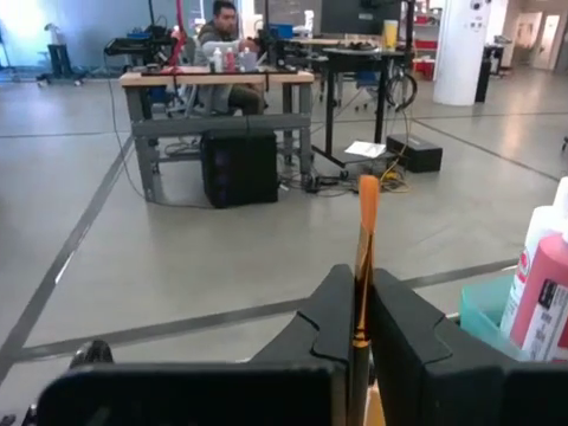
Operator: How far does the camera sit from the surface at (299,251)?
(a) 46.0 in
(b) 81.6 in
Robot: (b) 81.6 in
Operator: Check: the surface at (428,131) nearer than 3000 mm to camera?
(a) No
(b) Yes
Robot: (a) No
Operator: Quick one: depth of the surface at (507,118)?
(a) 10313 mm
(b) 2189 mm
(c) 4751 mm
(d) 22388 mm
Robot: (c) 4751 mm
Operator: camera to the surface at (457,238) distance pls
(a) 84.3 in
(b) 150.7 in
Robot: (a) 84.3 in
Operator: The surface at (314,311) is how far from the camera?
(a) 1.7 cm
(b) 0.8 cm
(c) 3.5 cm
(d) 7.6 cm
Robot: (d) 7.6 cm
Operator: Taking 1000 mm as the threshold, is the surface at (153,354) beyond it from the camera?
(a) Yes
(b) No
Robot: (a) Yes
